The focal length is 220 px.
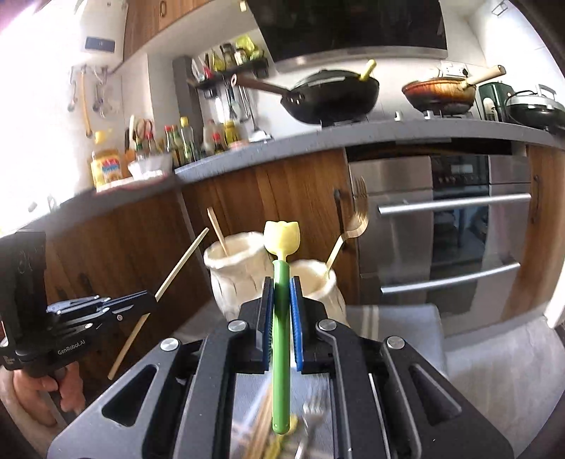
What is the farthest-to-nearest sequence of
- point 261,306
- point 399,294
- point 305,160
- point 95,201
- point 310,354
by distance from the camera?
1. point 399,294
2. point 305,160
3. point 95,201
4. point 261,306
5. point 310,354

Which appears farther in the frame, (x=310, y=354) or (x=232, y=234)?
(x=232, y=234)

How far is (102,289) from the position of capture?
33.0 centimetres

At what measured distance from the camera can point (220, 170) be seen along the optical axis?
507 mm

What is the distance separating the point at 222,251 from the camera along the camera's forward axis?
28.9 centimetres

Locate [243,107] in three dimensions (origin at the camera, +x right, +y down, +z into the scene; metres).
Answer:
(-0.184, -0.620, 0.949)

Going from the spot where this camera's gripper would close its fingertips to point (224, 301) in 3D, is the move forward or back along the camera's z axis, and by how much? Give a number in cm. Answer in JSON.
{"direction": "forward", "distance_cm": 11.8}

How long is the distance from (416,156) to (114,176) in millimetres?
1055

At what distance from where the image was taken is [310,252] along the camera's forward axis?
55.3 cm

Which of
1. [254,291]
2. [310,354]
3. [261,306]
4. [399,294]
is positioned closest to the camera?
[310,354]

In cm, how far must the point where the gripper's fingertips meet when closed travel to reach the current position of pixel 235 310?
13.8

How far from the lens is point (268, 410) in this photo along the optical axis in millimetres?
184

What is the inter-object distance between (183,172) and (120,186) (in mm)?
196

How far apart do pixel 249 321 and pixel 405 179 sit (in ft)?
1.555

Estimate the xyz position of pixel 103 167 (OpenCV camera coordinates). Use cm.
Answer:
(-73.0, -26.4, 64.9)

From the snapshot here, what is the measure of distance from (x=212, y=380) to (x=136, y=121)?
1100 mm

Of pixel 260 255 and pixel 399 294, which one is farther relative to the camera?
pixel 399 294

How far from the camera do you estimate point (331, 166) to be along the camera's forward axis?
18.20 inches

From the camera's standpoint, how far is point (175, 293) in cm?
53.8

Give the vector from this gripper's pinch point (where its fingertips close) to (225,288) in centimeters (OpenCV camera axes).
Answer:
(-6.4, 2.9, 11.1)

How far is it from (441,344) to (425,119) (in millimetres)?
418

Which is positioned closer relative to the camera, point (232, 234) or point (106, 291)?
point (106, 291)

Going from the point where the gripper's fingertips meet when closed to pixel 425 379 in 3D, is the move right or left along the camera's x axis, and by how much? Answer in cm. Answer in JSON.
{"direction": "right", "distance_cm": 4.5}

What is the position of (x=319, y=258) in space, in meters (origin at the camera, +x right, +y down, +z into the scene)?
(0.101, 0.070, 0.551)

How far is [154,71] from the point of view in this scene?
2.500 feet

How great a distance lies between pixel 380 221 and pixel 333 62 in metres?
0.848

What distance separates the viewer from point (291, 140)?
1.435 ft
